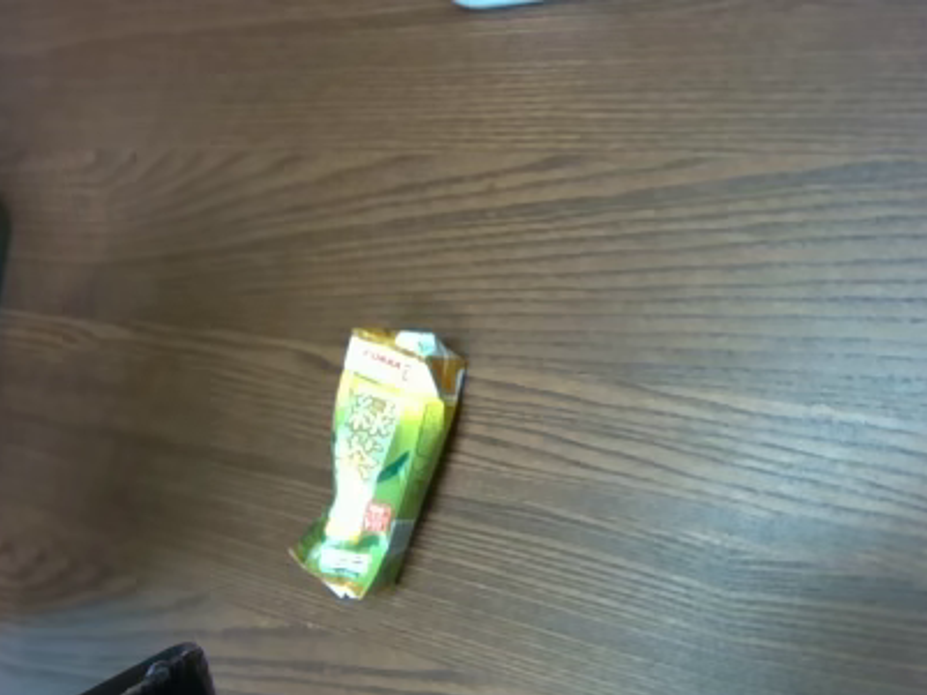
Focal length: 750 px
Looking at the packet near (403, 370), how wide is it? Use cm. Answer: Approximately 5.1 centimeters
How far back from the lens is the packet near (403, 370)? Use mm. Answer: Approximately 386 millimeters
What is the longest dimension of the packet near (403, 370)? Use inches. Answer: Approximately 5.5 inches
